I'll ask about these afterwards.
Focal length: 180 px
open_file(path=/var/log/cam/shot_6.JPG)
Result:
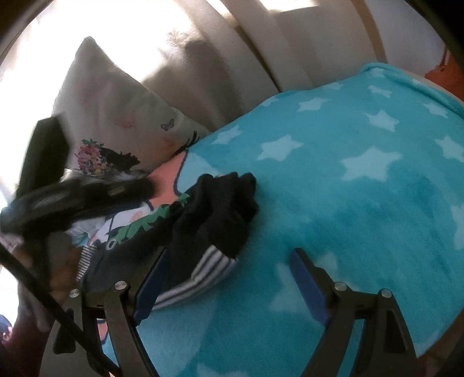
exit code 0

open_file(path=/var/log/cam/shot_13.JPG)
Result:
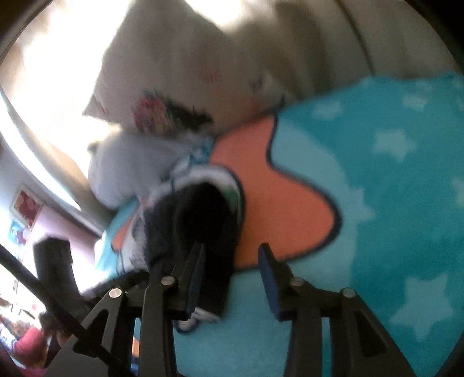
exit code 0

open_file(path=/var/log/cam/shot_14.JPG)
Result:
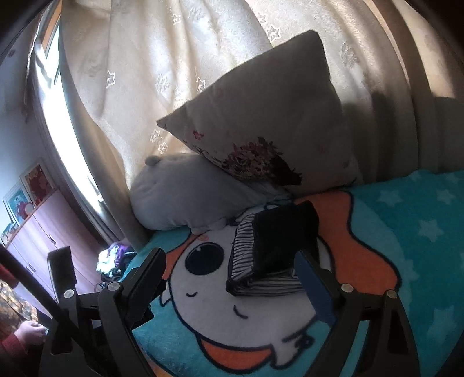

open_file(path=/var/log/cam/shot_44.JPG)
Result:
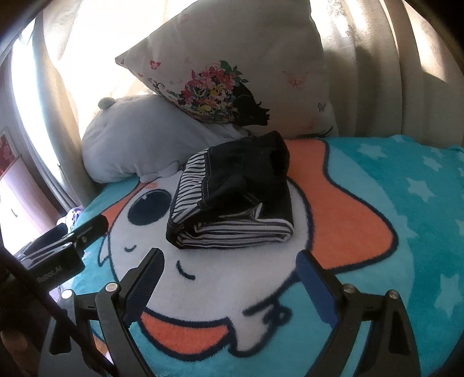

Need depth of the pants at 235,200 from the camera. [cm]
18.2 cm
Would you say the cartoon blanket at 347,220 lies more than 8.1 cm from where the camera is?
Yep
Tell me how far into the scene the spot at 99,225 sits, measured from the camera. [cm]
13.3 cm
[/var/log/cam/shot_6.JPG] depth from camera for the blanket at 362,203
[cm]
11.3 cm
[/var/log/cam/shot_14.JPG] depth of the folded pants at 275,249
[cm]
24.3 cm
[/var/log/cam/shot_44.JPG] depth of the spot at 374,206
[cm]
17.1 cm
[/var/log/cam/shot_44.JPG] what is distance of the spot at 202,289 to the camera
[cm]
16.4 cm
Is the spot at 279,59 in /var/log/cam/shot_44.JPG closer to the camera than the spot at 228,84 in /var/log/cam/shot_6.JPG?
Yep
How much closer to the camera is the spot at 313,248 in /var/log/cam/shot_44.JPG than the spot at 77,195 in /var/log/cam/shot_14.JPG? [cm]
83.2 cm
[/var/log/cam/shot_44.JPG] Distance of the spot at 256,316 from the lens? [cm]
13.1 cm
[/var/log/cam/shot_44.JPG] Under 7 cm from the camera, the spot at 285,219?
Nope
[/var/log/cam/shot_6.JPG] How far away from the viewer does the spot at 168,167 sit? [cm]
35.6 cm
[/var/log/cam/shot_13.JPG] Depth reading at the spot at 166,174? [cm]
43.2 cm
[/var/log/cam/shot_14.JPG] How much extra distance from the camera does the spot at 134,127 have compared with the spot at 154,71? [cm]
7.2 cm
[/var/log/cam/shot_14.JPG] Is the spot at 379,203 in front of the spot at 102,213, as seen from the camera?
Yep
